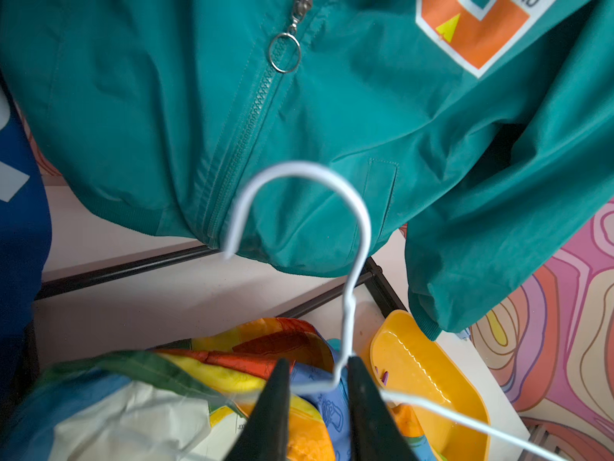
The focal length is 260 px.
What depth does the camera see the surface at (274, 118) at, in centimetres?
17.5 centimetres
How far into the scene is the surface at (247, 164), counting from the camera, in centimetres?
18.4 centimetres
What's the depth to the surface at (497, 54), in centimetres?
13.3 centimetres
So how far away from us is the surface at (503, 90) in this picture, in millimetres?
156 millimetres
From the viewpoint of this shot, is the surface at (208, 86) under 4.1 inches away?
No
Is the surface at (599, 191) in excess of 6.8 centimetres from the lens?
Yes
